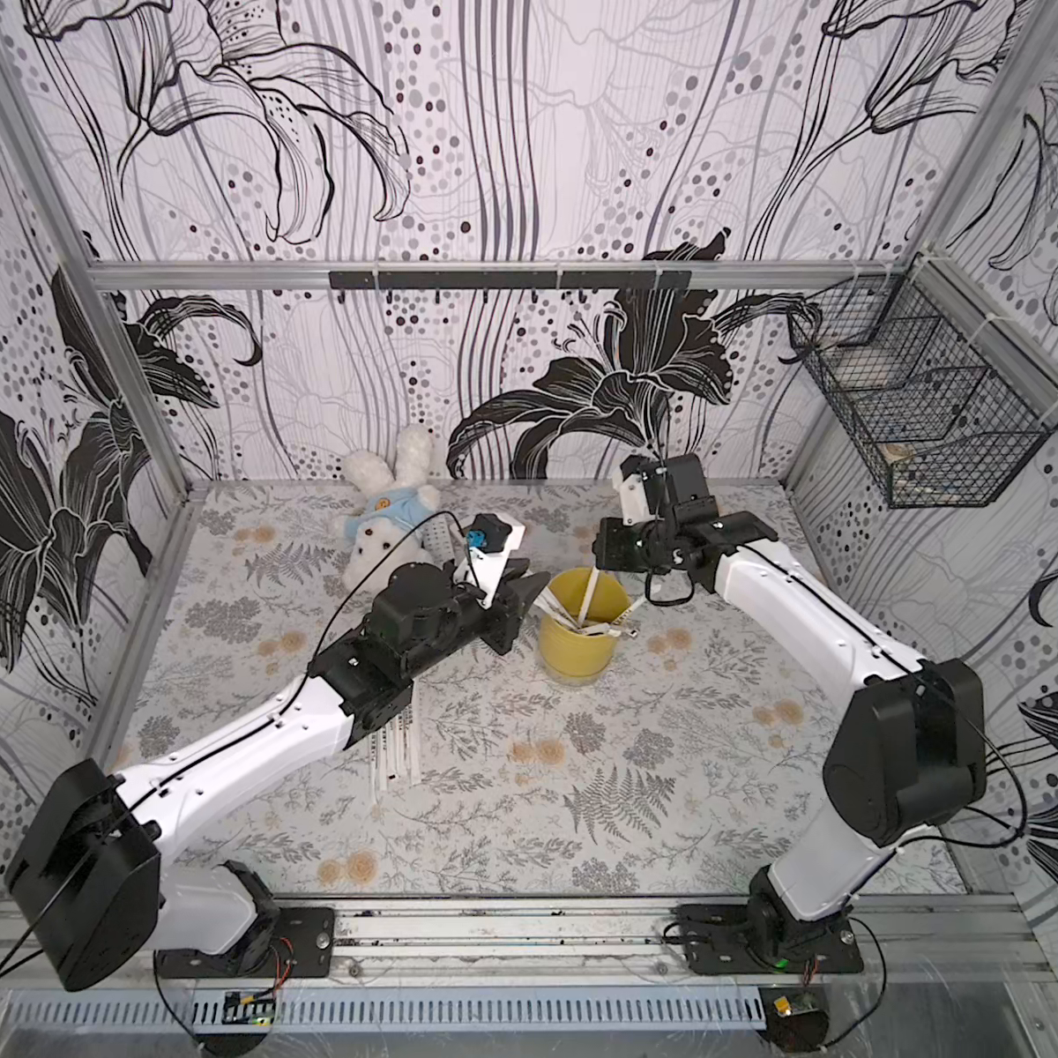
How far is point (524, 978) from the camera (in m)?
0.73
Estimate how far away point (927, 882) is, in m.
0.79
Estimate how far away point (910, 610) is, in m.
0.97
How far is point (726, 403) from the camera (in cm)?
114.7
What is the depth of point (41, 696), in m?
0.87
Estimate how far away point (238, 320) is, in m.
1.01
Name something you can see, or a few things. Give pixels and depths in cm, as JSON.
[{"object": "black wire basket", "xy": [926, 390], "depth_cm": 91.0}, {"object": "grey slotted cable duct", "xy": [691, 1012], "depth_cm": 71.2}]
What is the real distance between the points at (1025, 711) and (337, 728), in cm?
81.2
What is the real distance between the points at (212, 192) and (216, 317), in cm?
19.0
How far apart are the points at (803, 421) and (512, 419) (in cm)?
53.0
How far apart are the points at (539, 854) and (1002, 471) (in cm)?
72.2
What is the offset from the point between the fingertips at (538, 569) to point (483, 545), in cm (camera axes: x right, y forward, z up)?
-6.8, -11.8, 2.9
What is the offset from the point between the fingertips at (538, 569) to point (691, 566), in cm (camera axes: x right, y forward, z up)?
14.1, -9.1, 0.7
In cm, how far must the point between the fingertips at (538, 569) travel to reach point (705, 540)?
18.6
